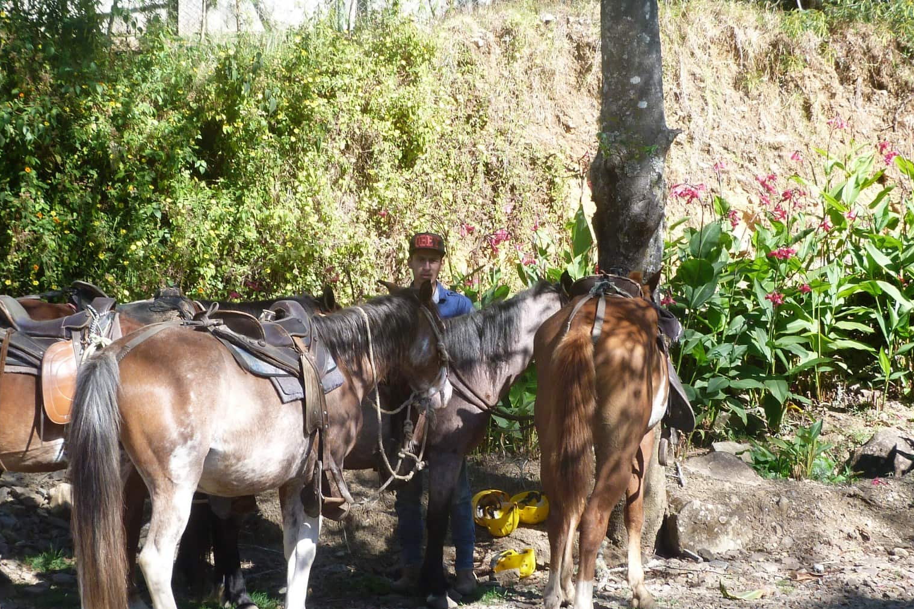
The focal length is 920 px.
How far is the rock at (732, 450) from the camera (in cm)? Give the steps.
Edges: (711, 443), (752, 457)
Real size: about 33.3 cm
Apparent size = sqrt((752 - 711)^2 + (457 - 443)^2) = 43 px
Distance = focal length * real size / apparent size = 920 * 33.3 / 43 = 712.5 cm
